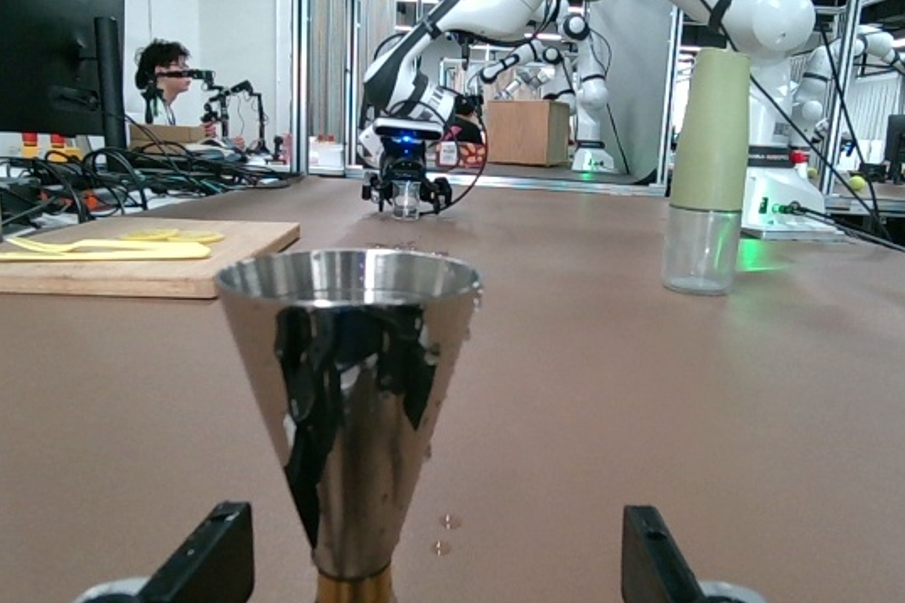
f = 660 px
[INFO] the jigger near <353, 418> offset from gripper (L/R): 0.01 metres to the left
